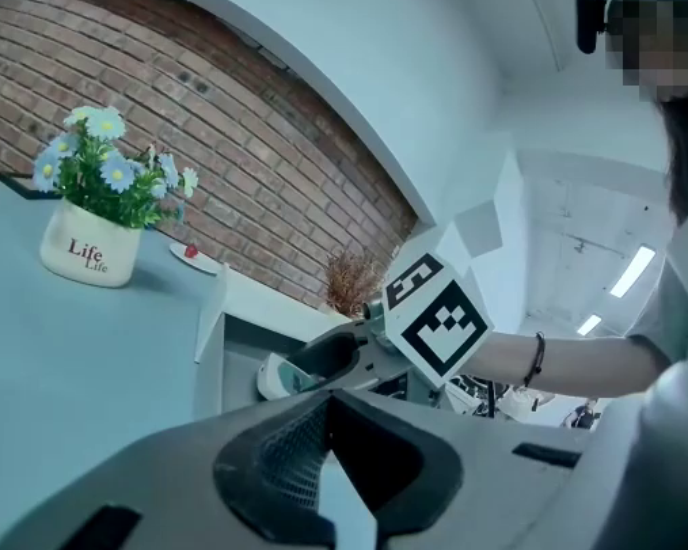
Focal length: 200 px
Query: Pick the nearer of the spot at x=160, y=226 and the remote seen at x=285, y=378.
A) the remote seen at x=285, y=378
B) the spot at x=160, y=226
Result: A)
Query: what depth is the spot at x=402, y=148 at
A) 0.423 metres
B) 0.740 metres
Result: B)
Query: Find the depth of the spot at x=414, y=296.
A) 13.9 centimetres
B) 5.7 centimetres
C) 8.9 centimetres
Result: A)
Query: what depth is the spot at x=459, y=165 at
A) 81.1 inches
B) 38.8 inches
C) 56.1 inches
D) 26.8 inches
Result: B)
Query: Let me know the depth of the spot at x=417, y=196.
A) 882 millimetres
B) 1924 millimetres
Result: A)
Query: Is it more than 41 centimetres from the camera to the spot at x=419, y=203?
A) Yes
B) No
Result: A)
